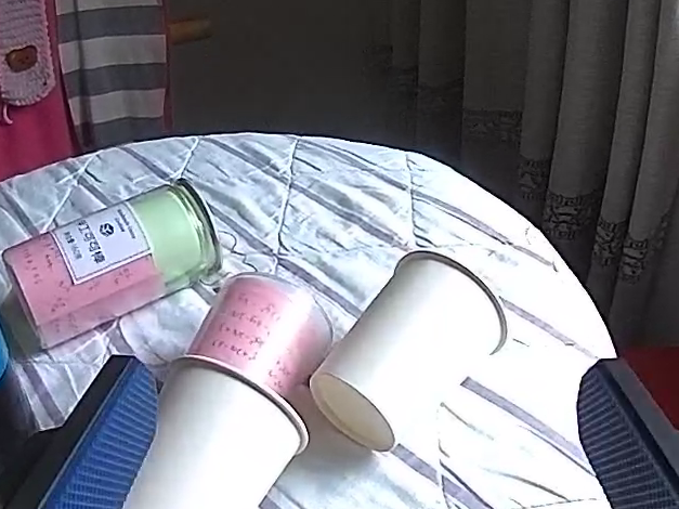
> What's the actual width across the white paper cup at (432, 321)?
5.5cm.
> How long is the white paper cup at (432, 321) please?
9.9cm.
